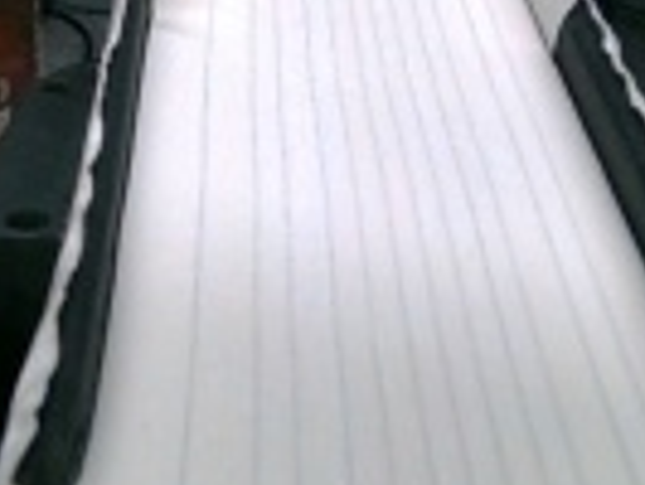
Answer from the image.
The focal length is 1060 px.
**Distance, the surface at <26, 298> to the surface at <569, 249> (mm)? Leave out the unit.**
47

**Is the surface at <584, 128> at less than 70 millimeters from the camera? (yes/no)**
no

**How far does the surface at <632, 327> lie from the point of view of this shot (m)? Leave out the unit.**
0.089

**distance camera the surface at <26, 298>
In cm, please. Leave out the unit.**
8.0

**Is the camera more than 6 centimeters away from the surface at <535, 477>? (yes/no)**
yes

